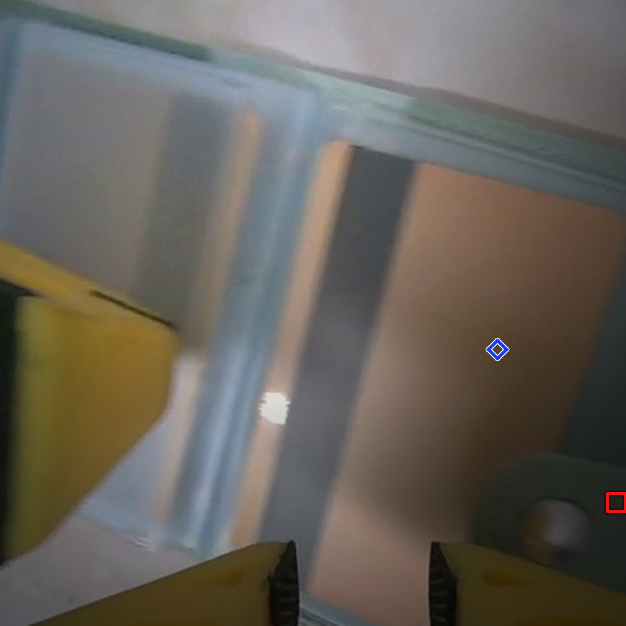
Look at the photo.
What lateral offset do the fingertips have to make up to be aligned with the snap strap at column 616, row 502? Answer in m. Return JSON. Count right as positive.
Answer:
{"right_m": 0.042}
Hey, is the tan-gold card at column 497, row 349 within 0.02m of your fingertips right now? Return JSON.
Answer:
{"estimate": false}
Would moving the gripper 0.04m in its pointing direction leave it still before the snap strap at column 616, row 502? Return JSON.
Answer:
{"estimate": false}
